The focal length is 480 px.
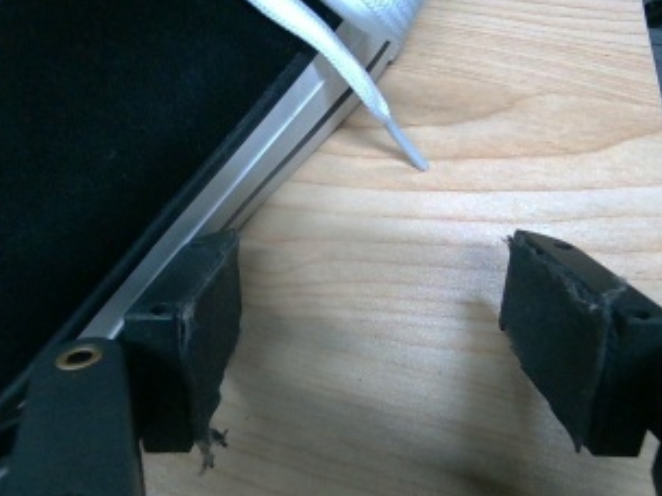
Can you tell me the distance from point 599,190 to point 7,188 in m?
0.132

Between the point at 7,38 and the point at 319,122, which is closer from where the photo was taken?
the point at 7,38

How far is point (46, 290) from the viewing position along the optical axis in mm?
71

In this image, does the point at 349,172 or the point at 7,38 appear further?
the point at 349,172

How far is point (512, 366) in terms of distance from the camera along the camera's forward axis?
0.104m

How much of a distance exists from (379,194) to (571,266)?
2.28 inches

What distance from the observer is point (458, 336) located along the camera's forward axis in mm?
107

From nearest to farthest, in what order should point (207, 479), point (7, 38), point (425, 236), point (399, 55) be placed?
1. point (7, 38)
2. point (207, 479)
3. point (425, 236)
4. point (399, 55)

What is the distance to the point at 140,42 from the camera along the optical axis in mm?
76

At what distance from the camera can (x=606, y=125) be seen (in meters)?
0.138

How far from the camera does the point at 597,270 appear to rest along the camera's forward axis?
2.98 inches

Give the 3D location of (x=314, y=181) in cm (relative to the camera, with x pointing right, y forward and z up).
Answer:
(-0.4, 12.8, 1.8)

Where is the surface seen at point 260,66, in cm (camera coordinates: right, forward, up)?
(-1.5, 9.8, 3.8)

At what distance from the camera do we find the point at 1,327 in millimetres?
67

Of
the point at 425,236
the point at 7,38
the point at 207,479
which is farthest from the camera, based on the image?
the point at 425,236

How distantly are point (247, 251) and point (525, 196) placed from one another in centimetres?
7.4

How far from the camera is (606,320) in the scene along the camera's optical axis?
0.066m

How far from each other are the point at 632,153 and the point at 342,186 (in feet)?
0.270

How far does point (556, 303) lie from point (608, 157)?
0.256 ft

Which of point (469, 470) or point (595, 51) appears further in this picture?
point (595, 51)

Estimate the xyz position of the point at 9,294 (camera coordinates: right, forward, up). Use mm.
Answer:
(-46, 67, -7)

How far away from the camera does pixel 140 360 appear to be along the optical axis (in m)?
0.064
